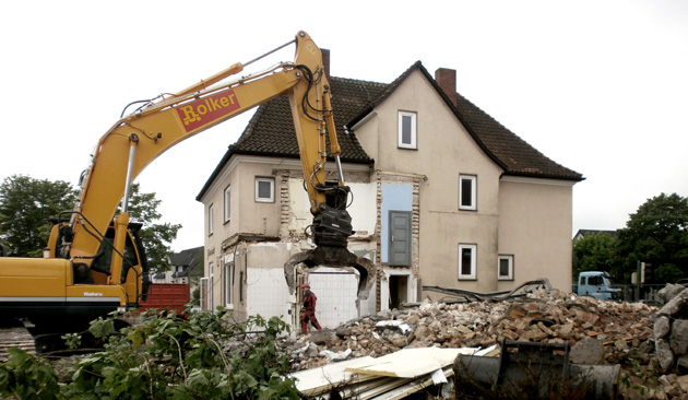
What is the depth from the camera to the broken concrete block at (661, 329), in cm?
836.7
